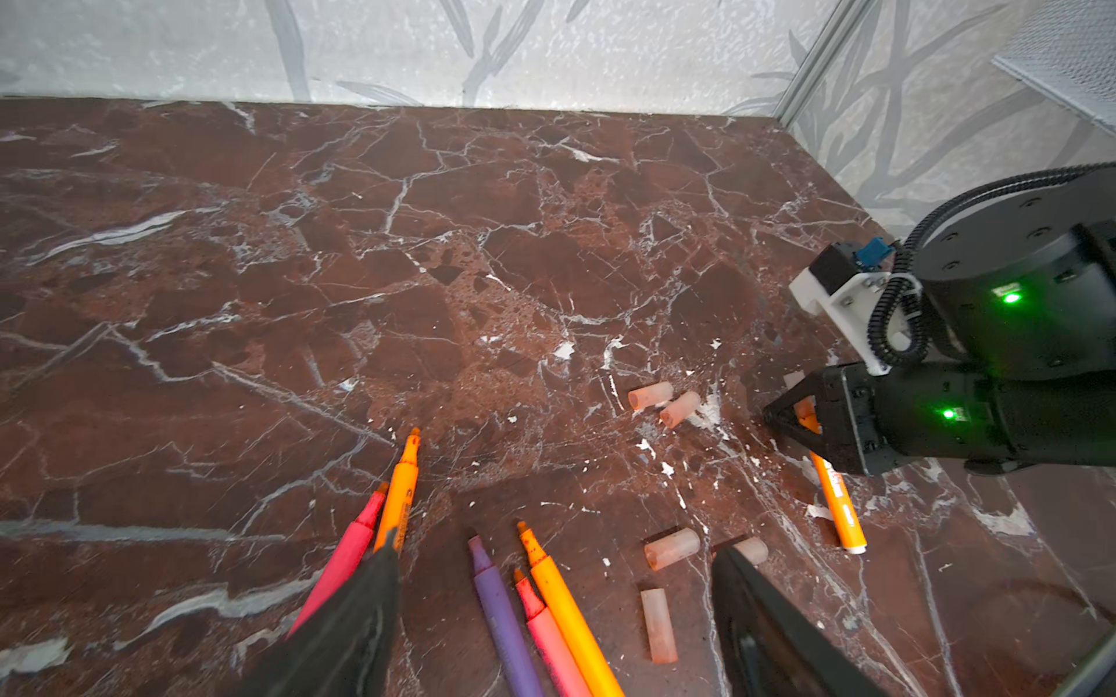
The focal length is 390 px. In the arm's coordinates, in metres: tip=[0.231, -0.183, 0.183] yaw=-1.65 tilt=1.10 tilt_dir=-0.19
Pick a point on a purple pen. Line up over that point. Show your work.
Purple pen: pixel (501, 609)
Where the gripper would land: (489, 618)
Gap right in the picture ≈ 0.007 m
Gap up in the picture ≈ 0.005 m
Picture right, in the arm's axes = (cos(yaw), sin(yaw)) = (cos(-1.65), sin(-1.65)) = (-0.079, -0.997)
Picture up, in the arm's axes = (-sin(yaw), cos(yaw)) = (0.997, -0.079)
Move = gap right × picture right + gap up × picture up = 0.007 × (-0.079, -0.997) + 0.005 × (0.997, -0.079) = (0.004, -0.007) m
New position = tip + move = (0.231, -0.183) + (0.004, -0.007) = (0.235, -0.190) m
Length of the move = √(0.004² + (-0.007)²) = 0.008 m
Lined up before the move (within 0.02 m)? 0.008 < 0.02, so yes
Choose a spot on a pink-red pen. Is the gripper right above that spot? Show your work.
Pink-red pen: pixel (544, 628)
Where the gripper would land: (489, 618)
Gap right in the picture ≈ 0.032 m
Gap up in the picture ≈ -0.004 m
Picture right, in the arm's axes = (cos(yaw), sin(yaw)) = (cos(-1.65), sin(-1.65)) = (-0.079, -0.997)
Picture up, in the arm's axes = (-sin(yaw), cos(yaw)) = (0.997, -0.079)
Move = gap right × picture right + gap up × picture up = 0.032 × (-0.079, -0.997) + (-0.004) × (0.997, -0.079) = (-0.007, -0.032) m
New position = tip + move = (0.231, -0.183) + (-0.007, -0.032) = (0.224, -0.215) m
Length of the move = √((-0.007)² + (-0.032)²) = 0.033 m
Lined up (within 0.02 m)? 0.033 ≥ 0.02, so no
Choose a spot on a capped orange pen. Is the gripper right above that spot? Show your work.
Capped orange pen: pixel (836, 501)
Where the gripper would land: (489, 618)
Gap right in the picture ≈ 0.261 m
Gap up in the picture ≈ 0.072 m
Picture right, in the arm's axes = (cos(yaw), sin(yaw)) = (cos(-1.65), sin(-1.65)) = (-0.079, -0.997)
Picture up, in the arm's axes = (-sin(yaw), cos(yaw)) = (0.997, -0.079)
Move = gap right × picture right + gap up × picture up = 0.261 × (-0.079, -0.997) + 0.072 × (0.997, -0.079) = (0.051, -0.266) m
New position = tip + move = (0.231, -0.183) + (0.051, -0.266) = (0.282, -0.449) m
Length of the move = √(0.051² + (-0.266)²) = 0.271 m
Lined up (within 0.02 m)? 0.271 ≥ 0.02, so no
